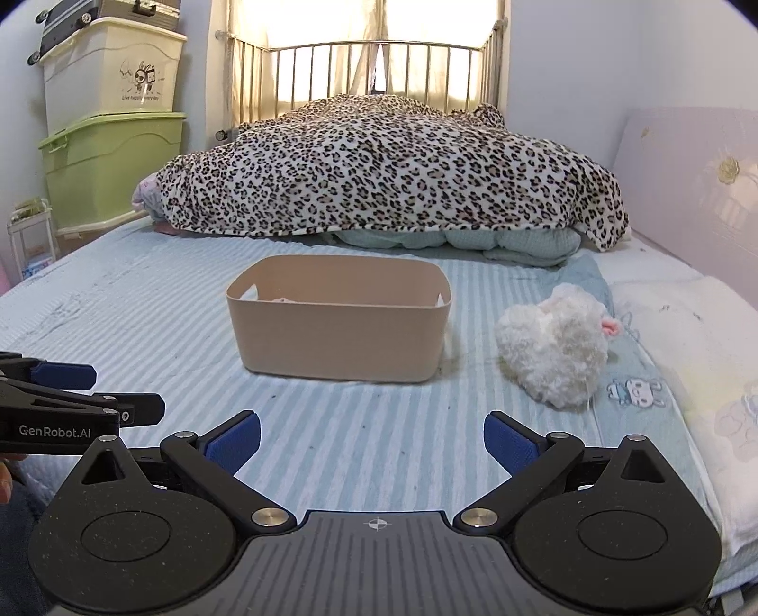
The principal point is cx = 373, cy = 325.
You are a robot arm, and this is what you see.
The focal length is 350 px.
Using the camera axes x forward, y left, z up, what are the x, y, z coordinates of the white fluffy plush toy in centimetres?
(42.5, -22.8, -0.9)

